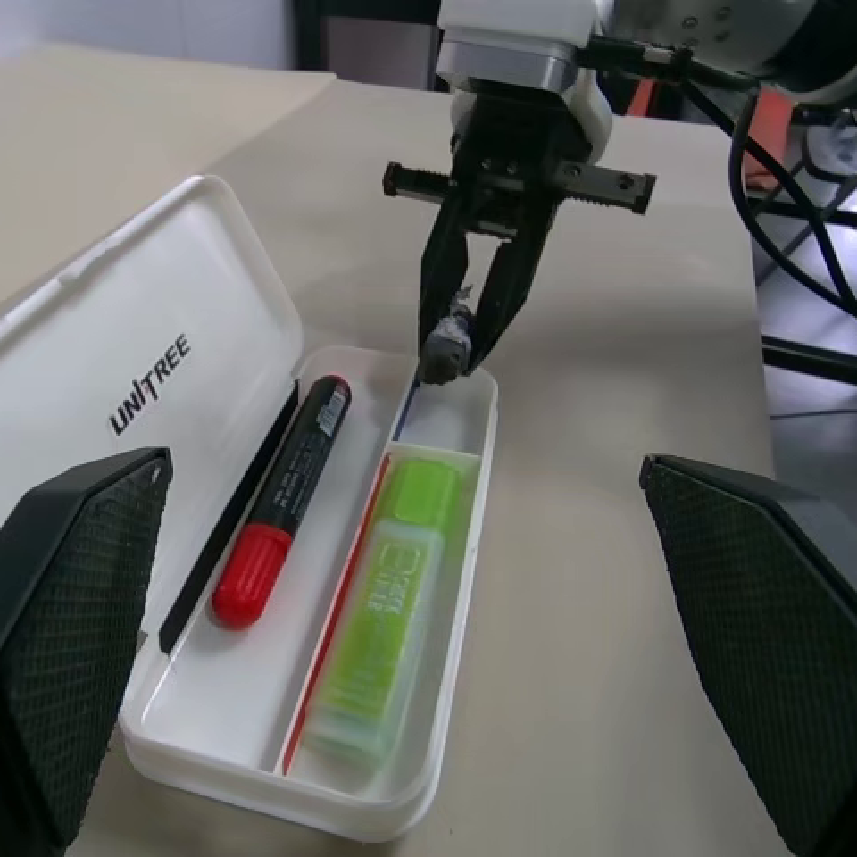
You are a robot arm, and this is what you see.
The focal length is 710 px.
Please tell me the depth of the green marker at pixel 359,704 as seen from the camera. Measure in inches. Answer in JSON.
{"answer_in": 8.5}
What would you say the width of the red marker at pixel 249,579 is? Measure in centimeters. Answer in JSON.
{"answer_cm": 1.8}
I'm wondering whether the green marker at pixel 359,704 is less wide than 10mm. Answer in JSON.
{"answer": false}
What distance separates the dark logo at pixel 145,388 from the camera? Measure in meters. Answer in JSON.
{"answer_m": 0.233}
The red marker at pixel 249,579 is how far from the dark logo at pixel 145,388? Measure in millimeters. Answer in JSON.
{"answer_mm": 73}
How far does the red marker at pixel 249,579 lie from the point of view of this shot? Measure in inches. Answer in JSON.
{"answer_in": 9.4}
